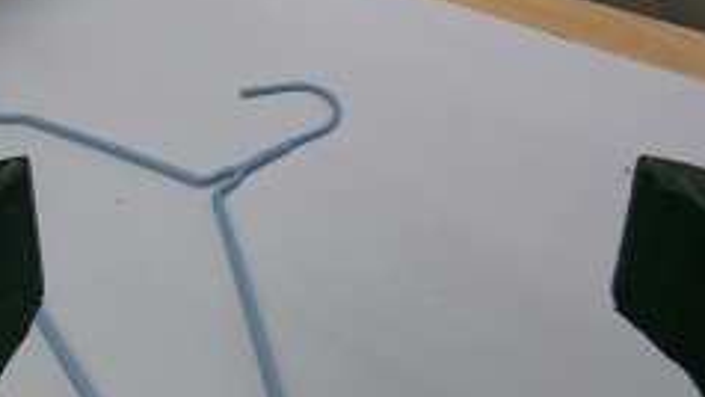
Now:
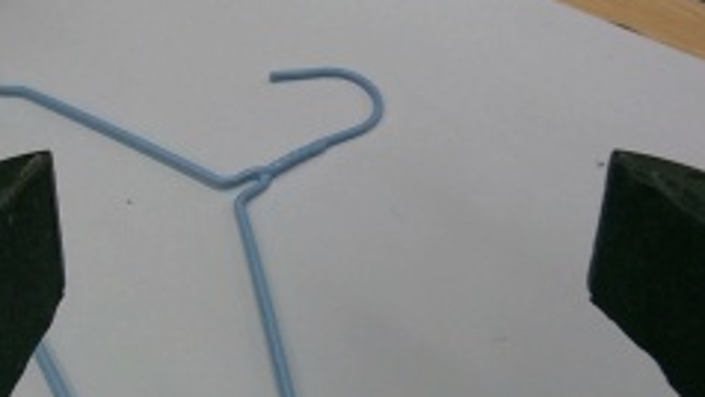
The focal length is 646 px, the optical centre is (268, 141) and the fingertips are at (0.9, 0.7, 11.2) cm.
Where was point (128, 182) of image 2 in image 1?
[118, 185]
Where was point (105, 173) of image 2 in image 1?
[97, 179]
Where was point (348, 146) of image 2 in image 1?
[312, 146]
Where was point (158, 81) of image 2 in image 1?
[141, 102]
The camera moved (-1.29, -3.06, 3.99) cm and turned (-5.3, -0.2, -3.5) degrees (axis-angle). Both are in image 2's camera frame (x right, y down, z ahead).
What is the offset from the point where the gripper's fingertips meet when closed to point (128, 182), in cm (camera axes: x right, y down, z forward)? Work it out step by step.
Match in image 1: (118, 185)
Lens distortion: small
Without the rotation = (118, 185) rotated by (5.3, 0.2, 3.5) degrees = (120, 116)
Disparity in y = 116 − 182 = -66 px
Pixels from centre = 116 − 141 = -25 px
Depth = (focal length × move down − pixels from centre × move ahead) / disparity = (646 × (-3.06) − (-25) × 3.99) / (-66) = (-1976.76 − (-99.75)) / (-66) = -1877.01 / (-66) = 28.4 cm
Right of the camera = (x − centre x) × depth / focal length = (128 − 268) × 28.4 / 646 = -6.2 cm
Down from the camera = (y − centre y) × depth / focal length = (182 − 141) × 28.4 / 646 = 1.8 cm
Offset = (right, down, depth) − fingertips = (-6.2, 1.8, 28.4) − (0.9, 0.7, 11.2) = (-7.1, 1.1, 17.2) cm
Between the fingers? no
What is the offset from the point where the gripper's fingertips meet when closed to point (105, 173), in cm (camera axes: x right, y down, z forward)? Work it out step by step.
Match in image 1: (97, 179)
Lens distortion: small
Without the rotation = (97, 179) rotated by (5.3, 0.2, 3.5) degrees = (99, 109)
Disparity in y = 109 − 173 = -64 px
Pixels from centre = 109 − 141 = -32 px
Depth = (focal length × move down − pixels from centre × move ahead) / disparity = (646 × (-3.06) − (-32) × 3.99) / (-64) = (-1976.76 − (-127.68)) / (-64) = -1849.08 / (-64) = 28.9 cm
Right of the camera = (x − centre x) × depth / focal length = (105 − 268) × 28.9 / 646 = -7.3 cm
Down from the camera = (y − centre y) × depth / focal length = (173 − 141) × 28.9 / 646 = 1.4 cm
Offset = (right, down, depth) − fingertips = (-7.3, 1.4, 28.9) − (0.9, 0.7, 11.2) = (-8.2, 0.7, 17.7) cm
Between the fingers? no
